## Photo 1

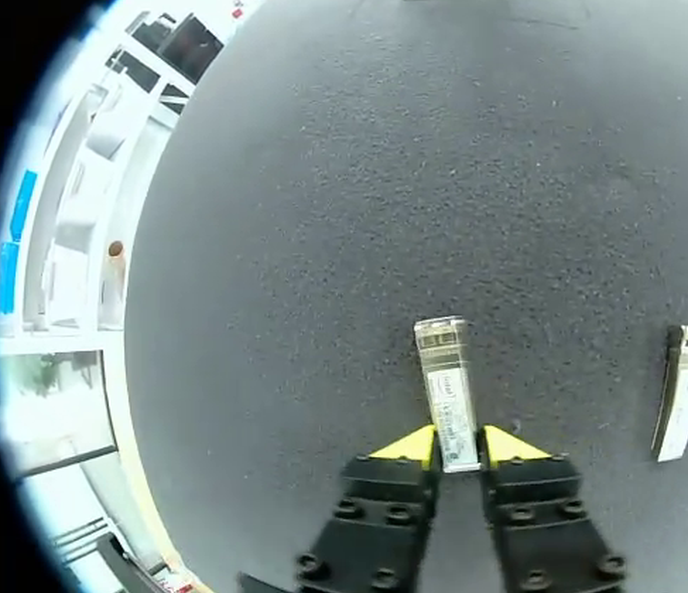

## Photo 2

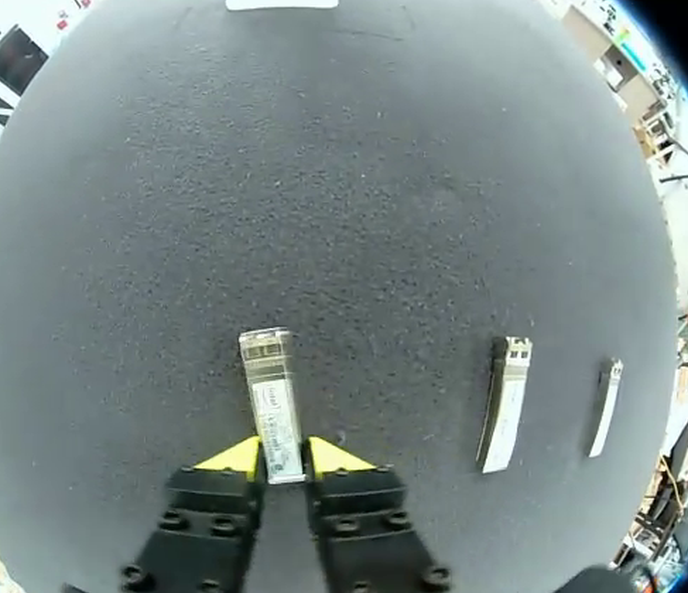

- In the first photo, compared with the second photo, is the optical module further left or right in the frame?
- Right.
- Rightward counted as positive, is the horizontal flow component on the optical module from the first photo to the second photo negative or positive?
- Negative.
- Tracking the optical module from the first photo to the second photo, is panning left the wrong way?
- No.
